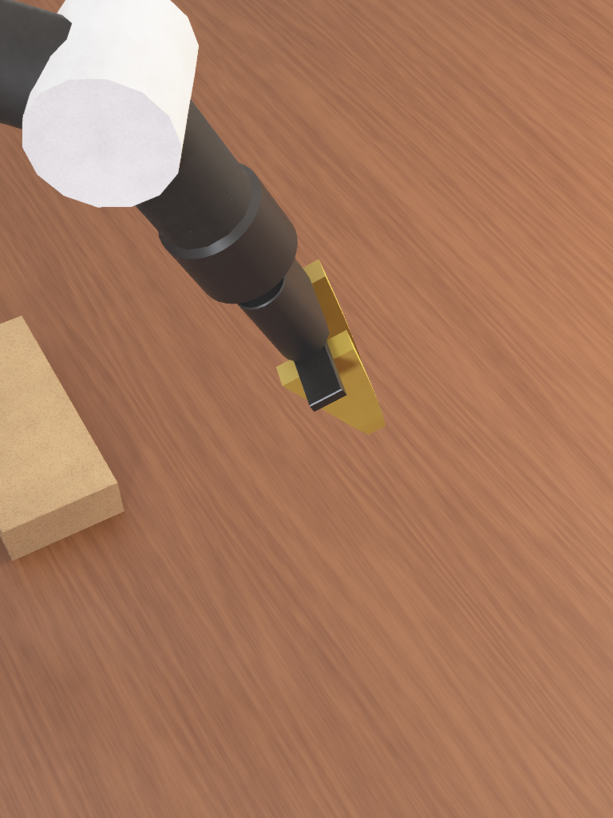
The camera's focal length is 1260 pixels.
**Estimate the camera's range to the point at (67, 430). Report lengths in meters.**
Approximately 0.947 meters.

**From where this photo was taken, how far away is the box @ (45, 453) in meters?**
Approximately 0.933 meters.

**Work out how far the box @ (45, 453) is from the point at (55, 379). Report lengths in meters.**
Approximately 0.073 meters.

**What is the depth value of the point at (7, 332) in meters?**
Approximately 1.016 meters.

**How distant is the point at (67, 430) from the point at (200, 74) in meters?**
Approximately 0.511 meters.

**depth from camera for the point at (213, 28)
Report lengths in meters.**
Approximately 1.357 meters.

**Given the point at (71, 493) and the point at (200, 74), return the one closer to the camera.**
The point at (71, 493).

**Please determine whether the point at (55, 379) is closer to the camera than the point at (493, 190).**
Yes.

